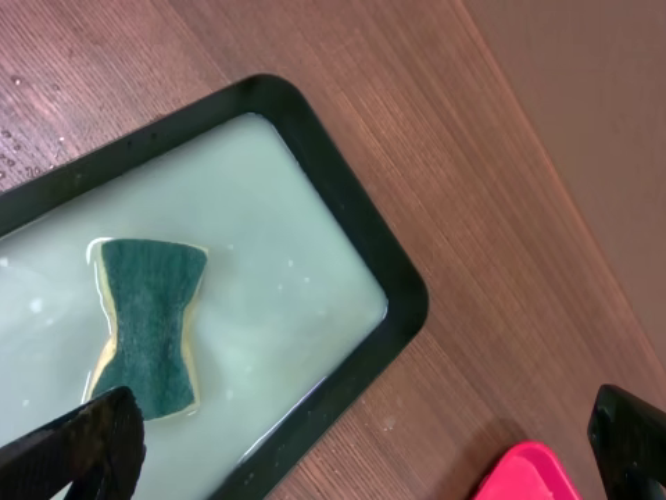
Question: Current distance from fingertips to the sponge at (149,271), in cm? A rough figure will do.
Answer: Approx. 17 cm.

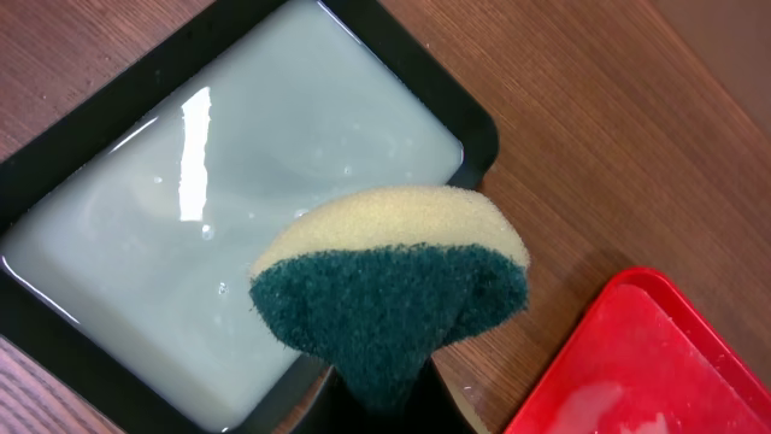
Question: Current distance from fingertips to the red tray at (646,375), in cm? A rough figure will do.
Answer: Approx. 32 cm.

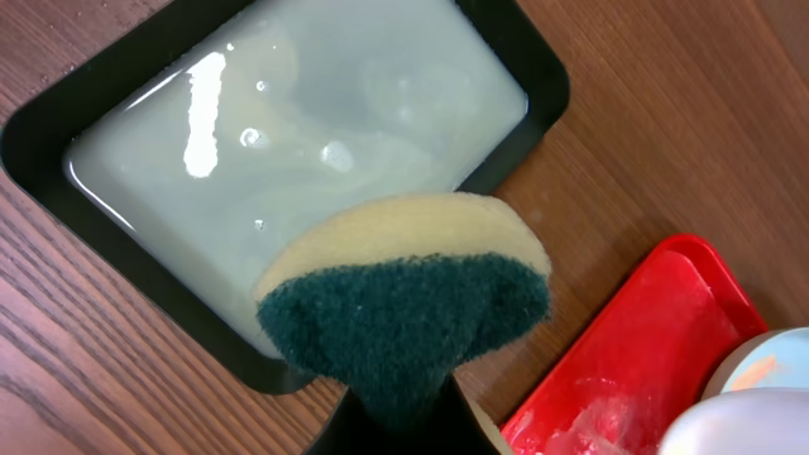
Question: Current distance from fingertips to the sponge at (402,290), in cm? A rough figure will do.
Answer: Approx. 4 cm.

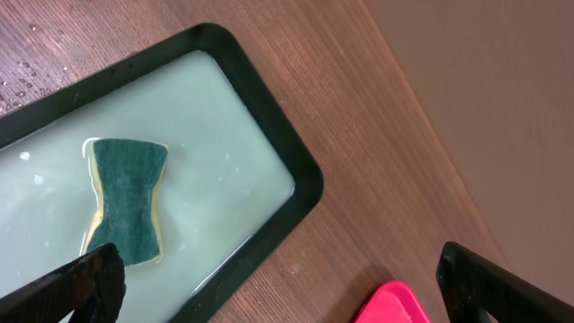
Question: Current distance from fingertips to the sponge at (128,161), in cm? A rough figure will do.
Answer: Approx. 17 cm.

